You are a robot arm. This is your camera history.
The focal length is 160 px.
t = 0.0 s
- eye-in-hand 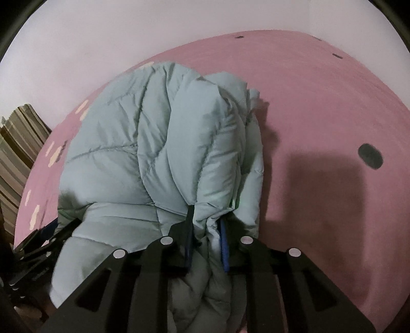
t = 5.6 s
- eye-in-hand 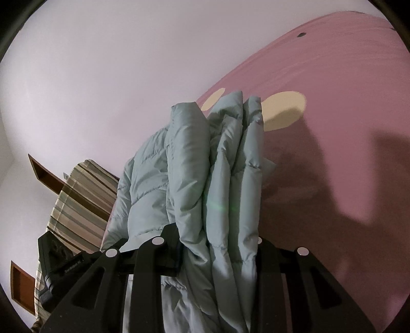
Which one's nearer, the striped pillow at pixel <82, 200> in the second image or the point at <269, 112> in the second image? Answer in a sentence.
Checking the striped pillow at pixel <82, 200> in the second image against the point at <269, 112> in the second image, the one with less depth is the point at <269, 112> in the second image.
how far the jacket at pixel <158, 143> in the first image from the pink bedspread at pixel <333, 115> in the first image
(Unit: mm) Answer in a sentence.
The vector from the jacket at pixel <158, 143> in the first image to the pink bedspread at pixel <333, 115> in the first image has a length of 219 mm.
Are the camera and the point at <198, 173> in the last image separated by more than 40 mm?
Yep.
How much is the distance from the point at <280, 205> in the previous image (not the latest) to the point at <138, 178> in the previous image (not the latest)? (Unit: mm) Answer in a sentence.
The 3D distance between the point at <280, 205> in the previous image (not the latest) and the point at <138, 178> in the previous image (not the latest) comes to 122 mm.
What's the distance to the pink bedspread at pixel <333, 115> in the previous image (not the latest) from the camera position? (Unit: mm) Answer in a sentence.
The camera is separated from the pink bedspread at pixel <333, 115> in the previous image (not the latest) by 151 mm.
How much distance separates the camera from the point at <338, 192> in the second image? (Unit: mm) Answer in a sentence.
The point at <338, 192> in the second image is at a depth of 95 mm.
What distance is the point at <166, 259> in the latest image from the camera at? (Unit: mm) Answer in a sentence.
Relative to the camera, the point at <166, 259> in the latest image sits at a depth of 73 mm.
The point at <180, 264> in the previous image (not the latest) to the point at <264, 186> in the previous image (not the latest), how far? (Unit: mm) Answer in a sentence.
From the point at <180, 264> in the previous image (not the latest) to the point at <264, 186> in the previous image (not the latest) it is 100 mm.
